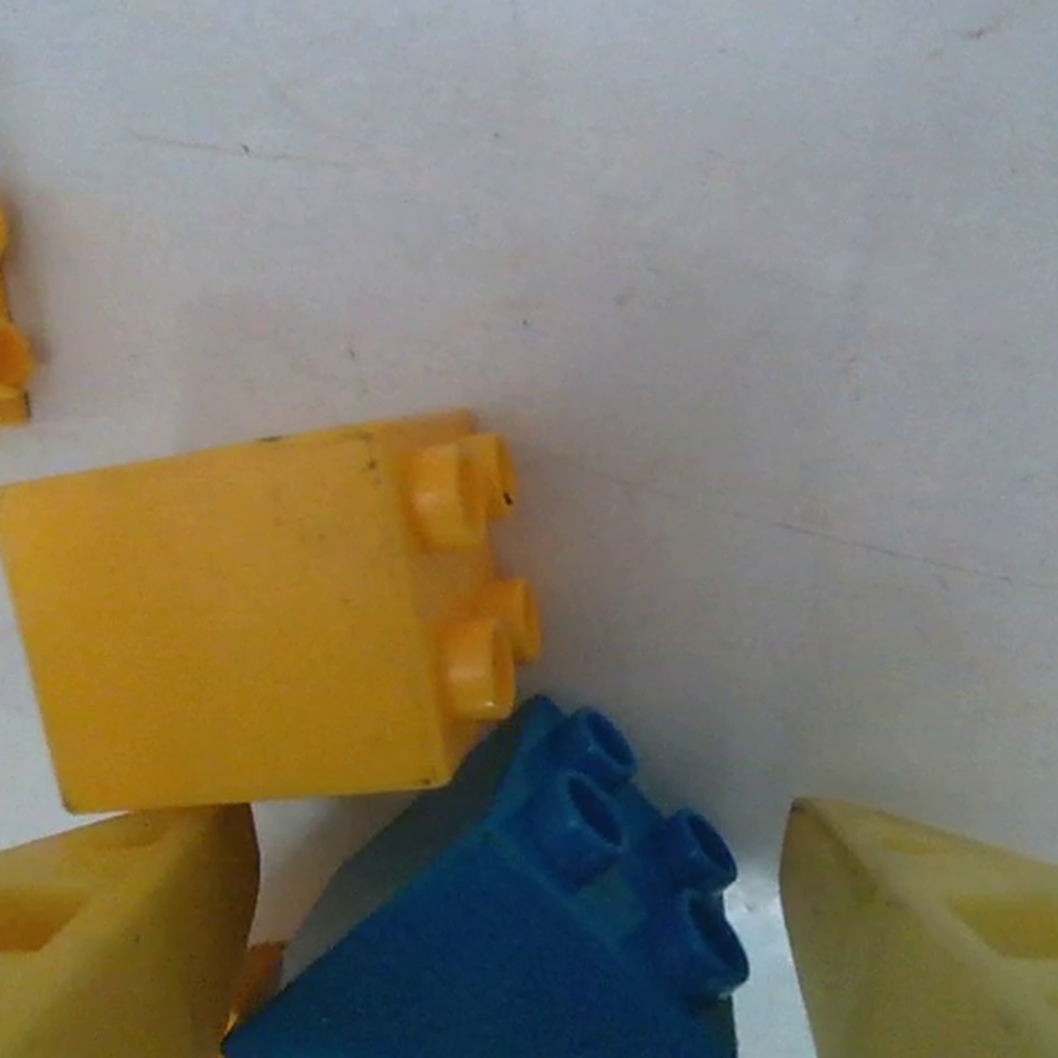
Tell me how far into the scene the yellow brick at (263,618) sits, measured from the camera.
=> About 7.4 cm
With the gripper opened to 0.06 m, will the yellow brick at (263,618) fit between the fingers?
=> Yes
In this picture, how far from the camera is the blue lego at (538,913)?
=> About 7.5 cm
